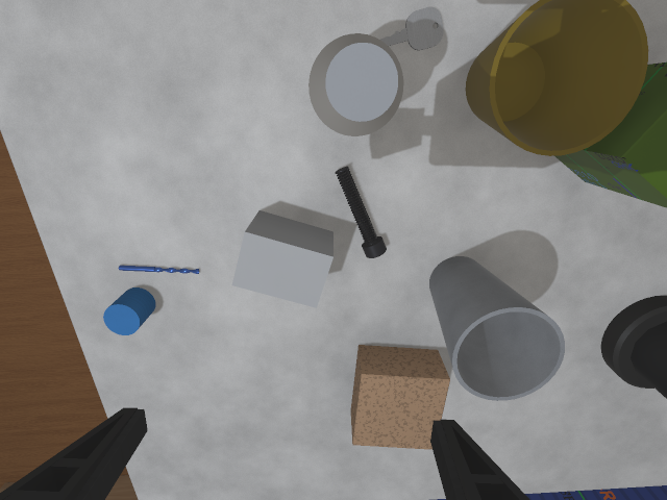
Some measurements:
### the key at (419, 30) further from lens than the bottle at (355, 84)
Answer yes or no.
Yes

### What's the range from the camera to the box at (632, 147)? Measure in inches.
8.4 inches from the camera.

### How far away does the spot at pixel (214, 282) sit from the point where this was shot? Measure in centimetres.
About 34.7 centimetres.

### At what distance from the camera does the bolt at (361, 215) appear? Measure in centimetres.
Its depth is about 31.1 centimetres.

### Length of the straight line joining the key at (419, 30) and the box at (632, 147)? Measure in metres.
Around 0.155 metres, point to point.

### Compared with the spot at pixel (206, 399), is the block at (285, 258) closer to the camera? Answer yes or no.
Yes

